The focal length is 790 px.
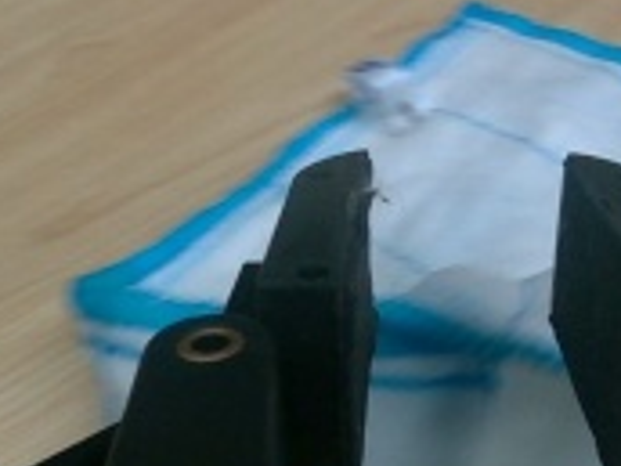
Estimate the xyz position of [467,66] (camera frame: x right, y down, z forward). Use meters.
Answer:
(0.047, -0.049, 0.226)

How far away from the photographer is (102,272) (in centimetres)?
21.6

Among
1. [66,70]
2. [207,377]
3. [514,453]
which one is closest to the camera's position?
[207,377]

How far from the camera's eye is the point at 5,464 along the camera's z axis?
191 mm

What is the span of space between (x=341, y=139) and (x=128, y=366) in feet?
0.276

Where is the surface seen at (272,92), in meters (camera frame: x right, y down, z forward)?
(-0.011, -0.044, 0.242)

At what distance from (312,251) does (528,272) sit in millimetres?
123

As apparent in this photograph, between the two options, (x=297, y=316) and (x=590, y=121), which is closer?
(x=297, y=316)

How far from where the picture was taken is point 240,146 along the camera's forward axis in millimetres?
233

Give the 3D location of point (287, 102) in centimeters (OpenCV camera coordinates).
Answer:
(-0.7, -4.0, 23.9)

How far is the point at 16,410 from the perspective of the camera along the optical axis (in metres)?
0.198

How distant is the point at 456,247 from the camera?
0.662 feet

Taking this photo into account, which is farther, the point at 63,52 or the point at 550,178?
the point at 63,52

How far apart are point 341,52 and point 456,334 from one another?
10.9cm

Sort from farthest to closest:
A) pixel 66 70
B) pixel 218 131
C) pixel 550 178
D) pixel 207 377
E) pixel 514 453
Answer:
pixel 66 70, pixel 218 131, pixel 550 178, pixel 514 453, pixel 207 377

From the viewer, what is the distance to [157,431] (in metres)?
0.063

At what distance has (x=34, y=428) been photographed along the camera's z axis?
195mm

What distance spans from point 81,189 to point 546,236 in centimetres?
13.1

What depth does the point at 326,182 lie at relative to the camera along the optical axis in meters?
0.102

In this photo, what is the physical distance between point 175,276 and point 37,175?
0.191ft

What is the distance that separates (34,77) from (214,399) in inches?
8.60

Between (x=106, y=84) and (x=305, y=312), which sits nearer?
(x=305, y=312)

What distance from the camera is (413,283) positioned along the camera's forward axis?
0.194 meters
